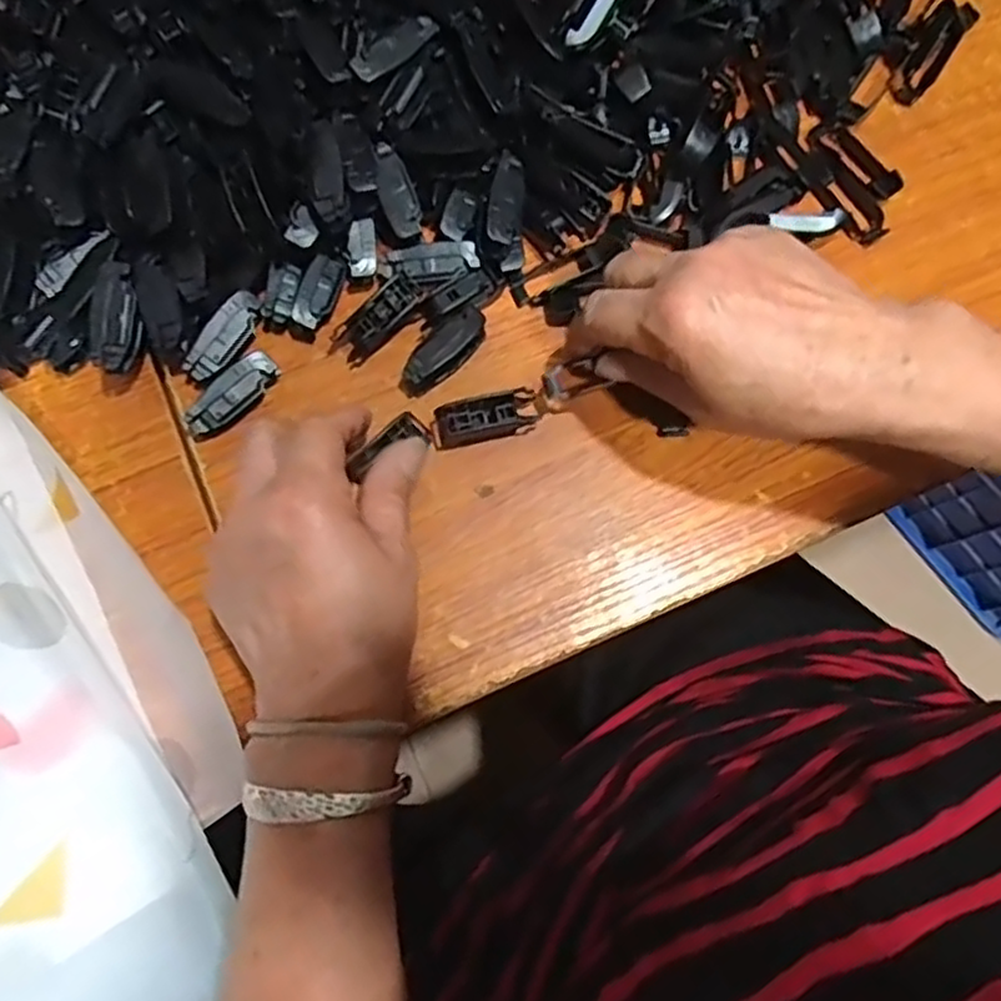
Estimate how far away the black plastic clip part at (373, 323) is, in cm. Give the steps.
Endpoints: (349, 361), (422, 288)
True span: about 5.1 cm
Span in the image = sqrt((422 - 349)^2 + (361 - 288)^2) = 103 px
Focal length: about 750 px
Distance from the camera = focal length * true span / span in the image = 750 * 5.1 / 103 = 37.1 cm
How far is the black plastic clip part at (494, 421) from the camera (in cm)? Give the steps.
Endpoints: (436, 429), (538, 407)
True span: about 5.0 cm
Span in the image = sqrt((538 - 436)^2 + (429 - 407)^2) = 104 px
Distance from the camera = focal length * true span / span in the image = 750 * 5.0 / 104 = 36.1 cm
